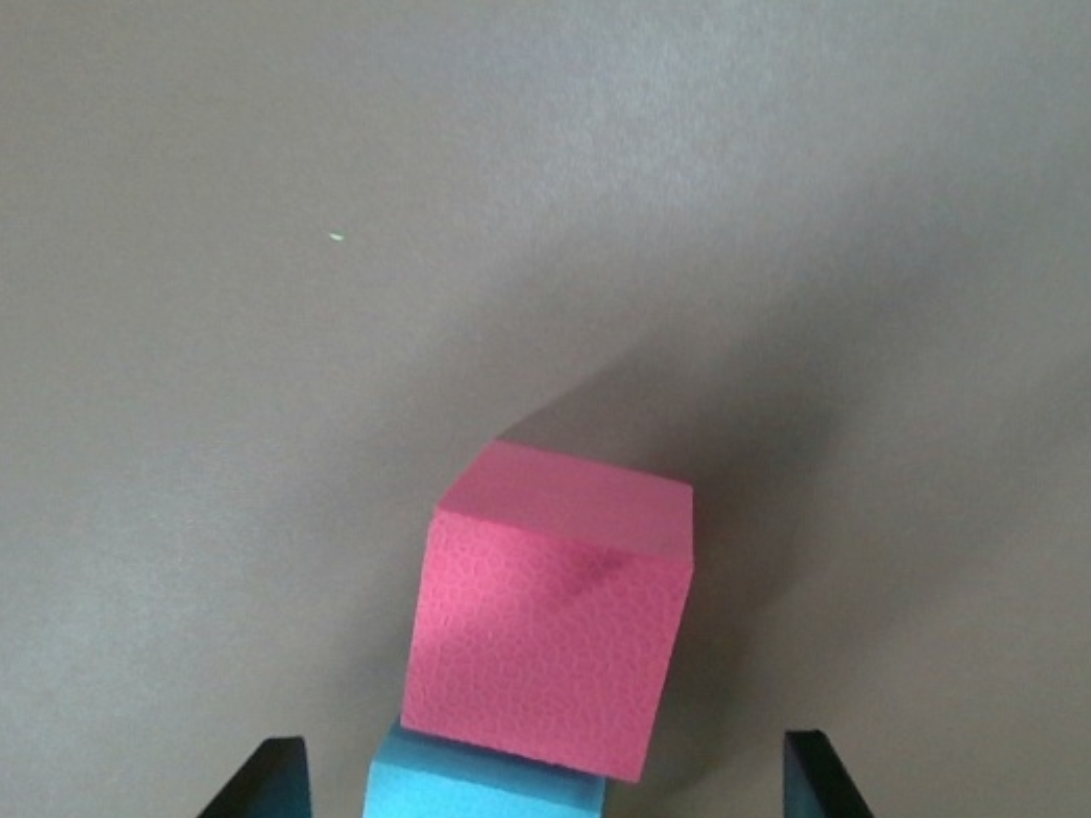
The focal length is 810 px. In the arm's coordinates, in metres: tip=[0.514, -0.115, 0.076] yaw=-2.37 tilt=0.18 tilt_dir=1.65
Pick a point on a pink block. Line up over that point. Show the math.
Pink block: at (558, 570)
Where the gripper would land: (566, 679)
Gap right in the picture: about -0.002 m
Gap up in the picture: about 0.027 m
Picture right, in the arm's axes = (cos(yaw), sin(yaw)) = (cos(-2.37), sin(-2.37)) = (-0.717, -0.697)
Picture up, in the arm's axes = (-sin(yaw), cos(yaw)) = (0.697, -0.717)
Move = gap right * picture right + gap up * picture up = -0.002 * (-0.717, -0.697) + 0.027 * (0.697, -0.717) = (0.020, -0.018) m
New position = tip + move = (0.514, -0.115) + (0.020, -0.018) = (0.534, -0.133) m
Length of the move = sqrt(0.020^2 + (-0.018)^2) = 0.027 m
Already lined up (within 0.02 m)? 0.027 >= 0.02, so no
